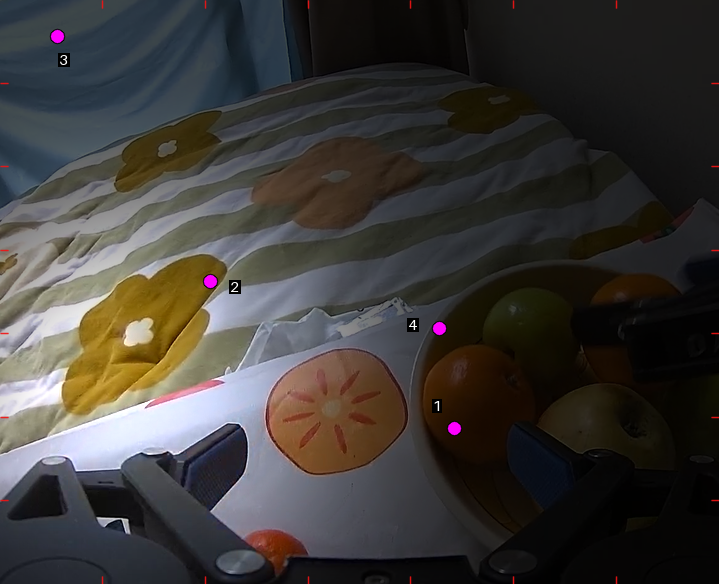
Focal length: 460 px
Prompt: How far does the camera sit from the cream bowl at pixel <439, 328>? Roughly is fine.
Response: 25 centimeters

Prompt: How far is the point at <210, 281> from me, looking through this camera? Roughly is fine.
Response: 64 centimeters

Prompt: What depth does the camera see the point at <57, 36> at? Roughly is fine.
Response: 100 centimeters

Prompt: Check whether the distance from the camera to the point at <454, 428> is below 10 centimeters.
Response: nope

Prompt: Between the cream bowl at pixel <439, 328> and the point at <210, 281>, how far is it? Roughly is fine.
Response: 46 centimeters

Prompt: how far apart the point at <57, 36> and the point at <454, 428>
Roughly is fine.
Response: 150 centimeters

